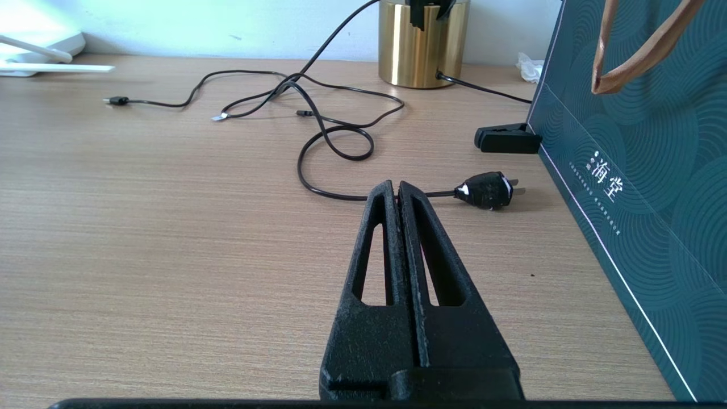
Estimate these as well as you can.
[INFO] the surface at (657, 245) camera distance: 0.211 m
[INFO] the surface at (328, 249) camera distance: 0.277 m
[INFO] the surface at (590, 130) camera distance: 0.287 m
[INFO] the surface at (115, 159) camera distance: 0.367 m
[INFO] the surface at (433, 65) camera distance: 0.477 m
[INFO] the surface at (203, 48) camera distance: 0.590 m
